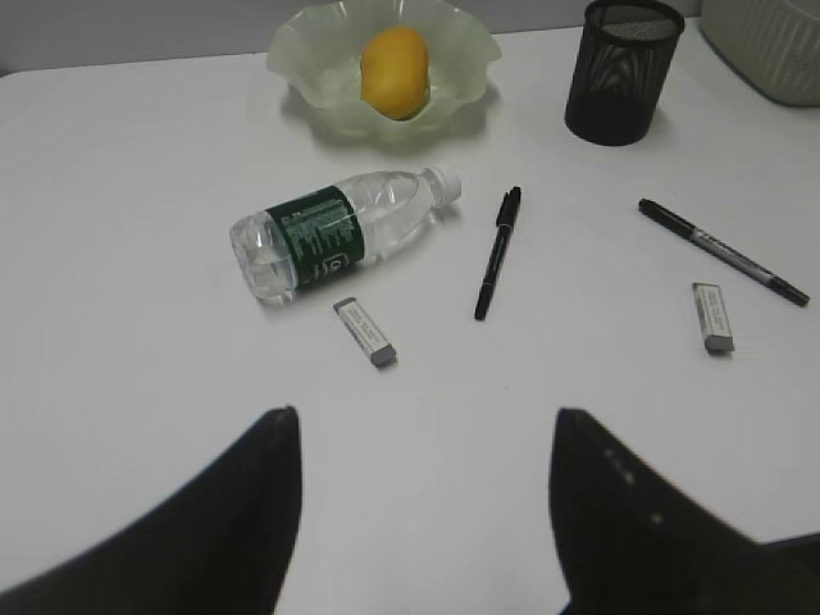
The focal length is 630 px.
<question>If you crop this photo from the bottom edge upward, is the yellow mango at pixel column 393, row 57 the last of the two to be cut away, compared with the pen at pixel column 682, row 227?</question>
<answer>Yes.</answer>
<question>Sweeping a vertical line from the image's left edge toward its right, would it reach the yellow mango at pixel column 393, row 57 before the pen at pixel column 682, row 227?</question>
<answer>Yes.</answer>
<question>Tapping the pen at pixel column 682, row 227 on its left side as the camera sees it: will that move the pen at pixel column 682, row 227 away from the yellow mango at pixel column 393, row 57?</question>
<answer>Yes.</answer>
